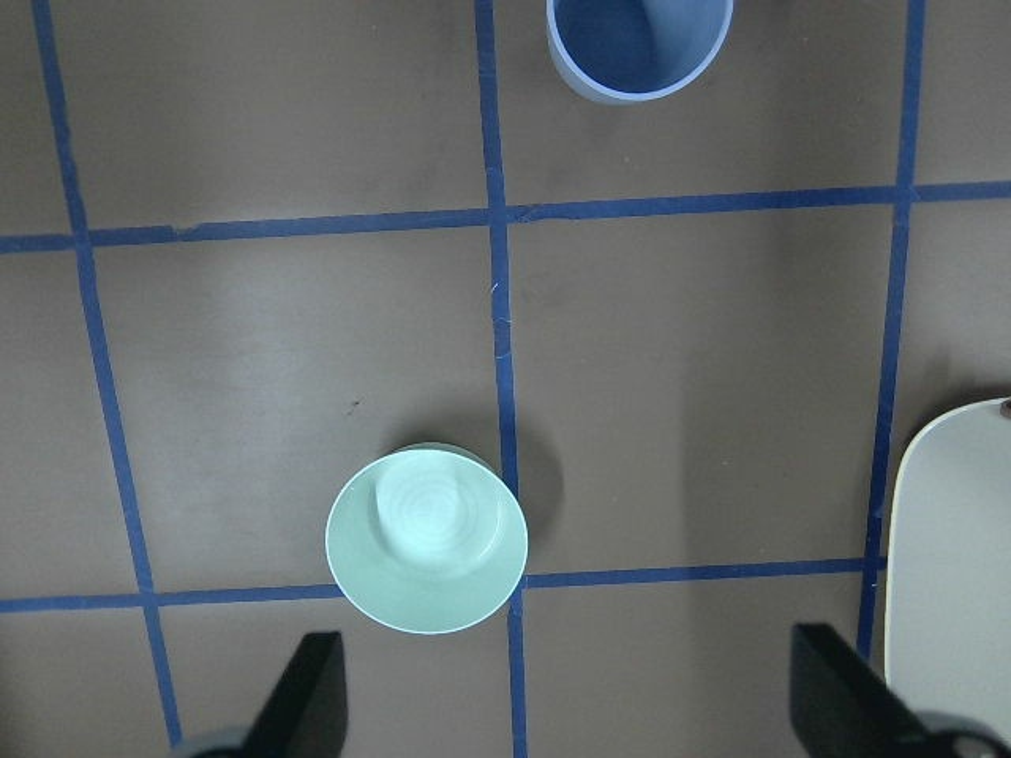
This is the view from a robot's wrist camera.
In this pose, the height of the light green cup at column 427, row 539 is 39 mm.
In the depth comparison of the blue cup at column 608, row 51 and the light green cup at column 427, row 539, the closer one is the blue cup.
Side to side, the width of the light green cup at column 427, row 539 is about 116 mm.
